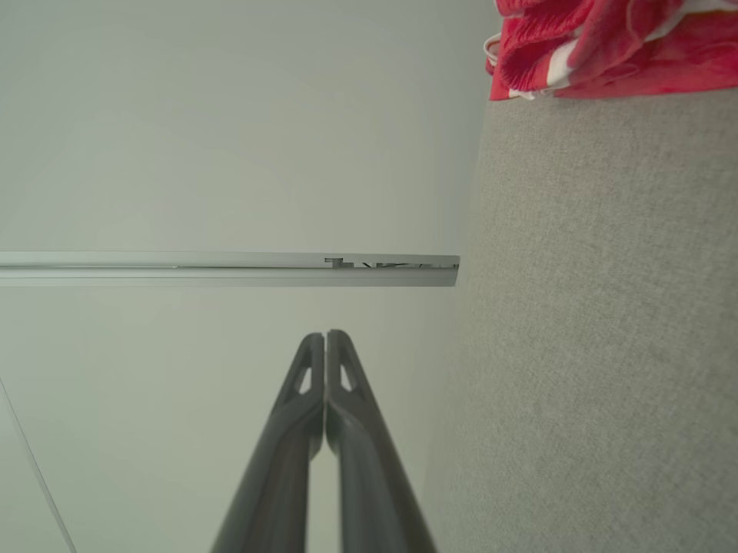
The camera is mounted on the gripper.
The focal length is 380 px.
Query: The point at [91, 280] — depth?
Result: 71.0 centimetres.
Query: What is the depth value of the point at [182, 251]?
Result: 71.3 centimetres.
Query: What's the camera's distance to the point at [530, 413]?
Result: 25.2 centimetres.
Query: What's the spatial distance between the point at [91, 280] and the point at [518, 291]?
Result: 80.3 centimetres.
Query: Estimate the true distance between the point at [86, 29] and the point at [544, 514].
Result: 84.7 centimetres.
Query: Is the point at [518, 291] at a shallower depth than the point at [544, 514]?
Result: No.
